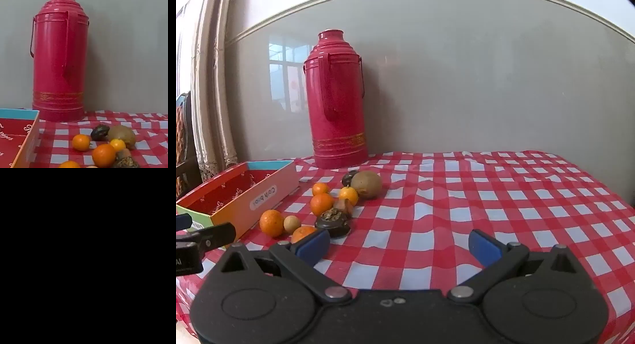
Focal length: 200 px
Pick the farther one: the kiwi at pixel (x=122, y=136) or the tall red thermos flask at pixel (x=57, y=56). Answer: The tall red thermos flask.
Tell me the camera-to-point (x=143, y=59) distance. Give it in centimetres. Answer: About 66.3cm.
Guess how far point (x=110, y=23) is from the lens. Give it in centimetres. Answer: About 64.2cm.
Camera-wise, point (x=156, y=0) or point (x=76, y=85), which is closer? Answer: Point (x=76, y=85).
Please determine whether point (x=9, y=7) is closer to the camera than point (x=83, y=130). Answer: No.
